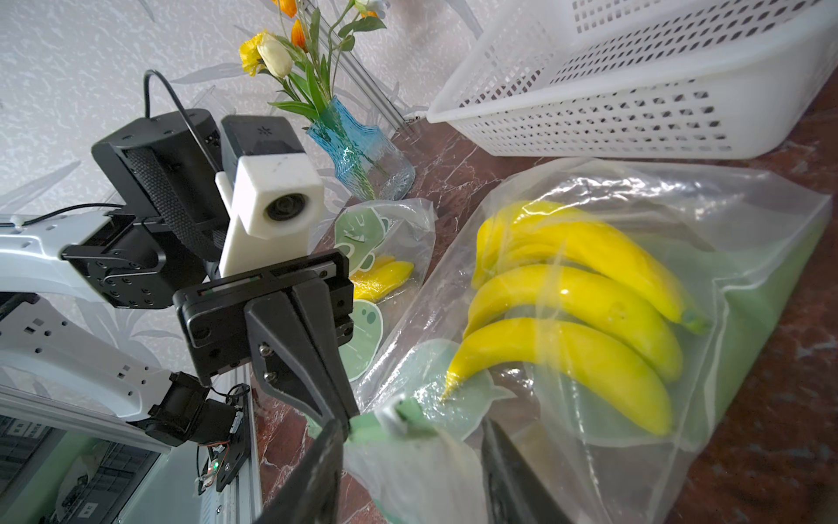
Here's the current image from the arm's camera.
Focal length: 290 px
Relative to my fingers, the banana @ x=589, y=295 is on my right.
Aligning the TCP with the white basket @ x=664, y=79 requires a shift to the right.
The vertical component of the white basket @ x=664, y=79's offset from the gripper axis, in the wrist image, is 0.10 m up.
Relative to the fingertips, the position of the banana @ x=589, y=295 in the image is higher.
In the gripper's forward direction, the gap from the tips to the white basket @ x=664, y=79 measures 0.12 m.
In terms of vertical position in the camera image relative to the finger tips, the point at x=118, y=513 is further down.
